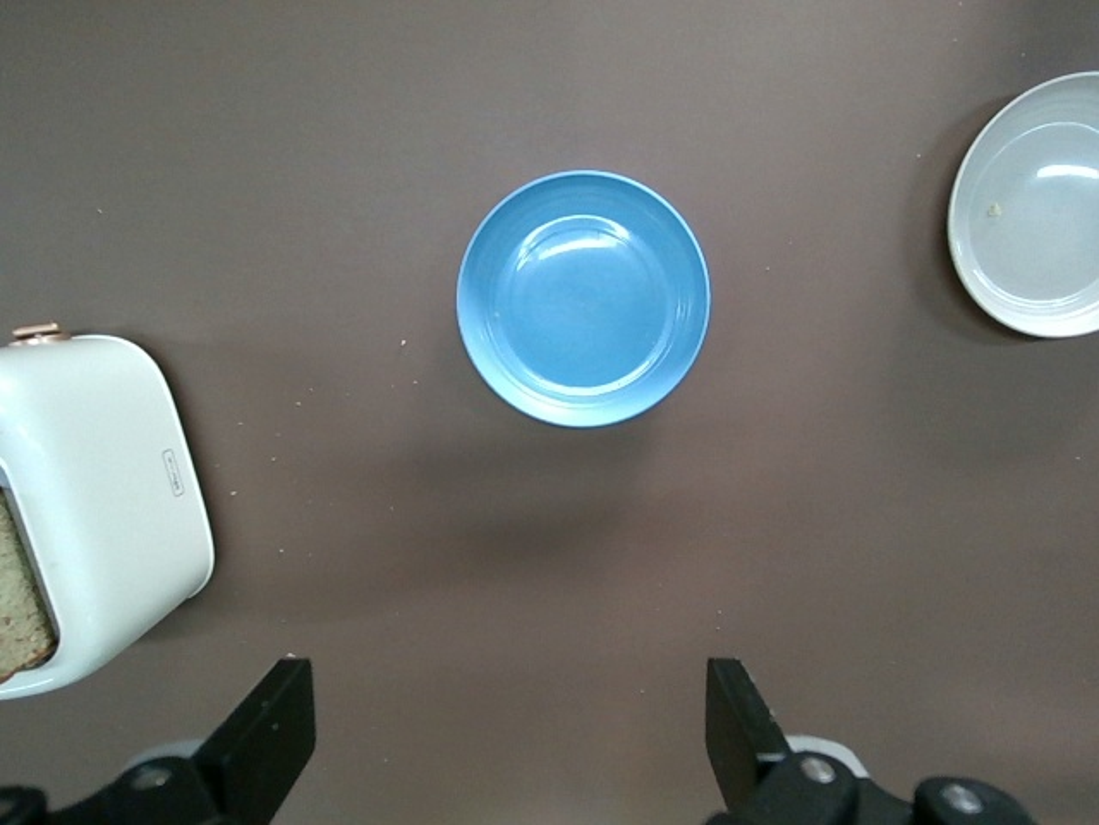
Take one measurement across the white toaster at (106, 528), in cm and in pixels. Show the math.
Real span ≈ 24.0 cm
Edges: (106, 336), (106, 662)
Span in the image = 662 − 336 = 326 px
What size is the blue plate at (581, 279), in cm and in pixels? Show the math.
Real span ≈ 19.5 cm
Edges: (583, 172), (583, 425)
Span in the image = 425 − 172 = 253 px
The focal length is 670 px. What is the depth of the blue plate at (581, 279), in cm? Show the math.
Distance from the camera = focal length × real span ÷ span in the image = 670 × 19.5 ÷ 253 = 51.6 cm
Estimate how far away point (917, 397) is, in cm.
56.3
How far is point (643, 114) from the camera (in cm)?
51.6
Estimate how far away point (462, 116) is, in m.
0.51
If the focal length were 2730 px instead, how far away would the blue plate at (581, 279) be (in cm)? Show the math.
Distance from the camera = focal length × real span ÷ span in the image = 2730 × 19.5 ÷ 253 = 210.4 cm
